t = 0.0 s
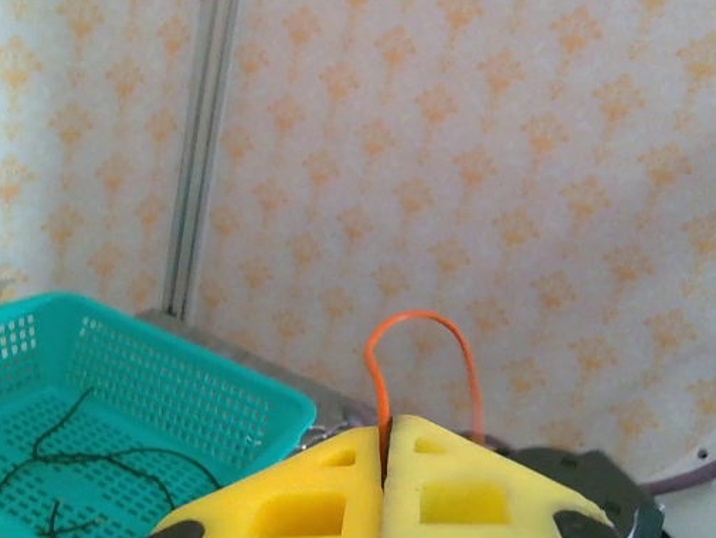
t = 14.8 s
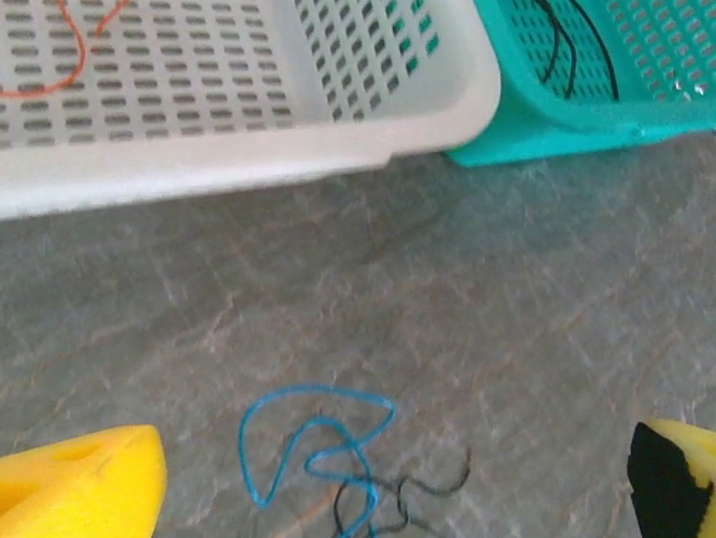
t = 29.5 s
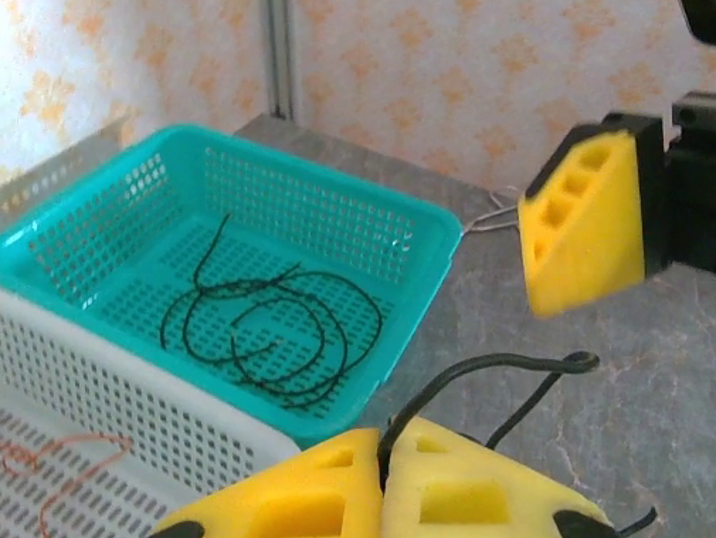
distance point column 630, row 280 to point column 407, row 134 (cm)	64.8
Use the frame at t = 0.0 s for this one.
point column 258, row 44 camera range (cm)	78.7
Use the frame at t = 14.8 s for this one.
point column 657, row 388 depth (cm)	32.8
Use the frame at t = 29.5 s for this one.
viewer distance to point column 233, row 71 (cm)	76.5
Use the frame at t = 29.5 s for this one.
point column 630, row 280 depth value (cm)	19.4
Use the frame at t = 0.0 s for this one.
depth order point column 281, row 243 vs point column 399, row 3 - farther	point column 281, row 243
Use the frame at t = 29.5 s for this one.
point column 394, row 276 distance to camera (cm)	57.8
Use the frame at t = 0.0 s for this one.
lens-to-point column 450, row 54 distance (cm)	68.7
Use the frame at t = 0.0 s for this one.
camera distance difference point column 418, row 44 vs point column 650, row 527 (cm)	47.9
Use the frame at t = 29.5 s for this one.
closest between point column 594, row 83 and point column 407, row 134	point column 594, row 83
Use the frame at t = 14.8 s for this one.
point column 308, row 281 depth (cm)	27.1
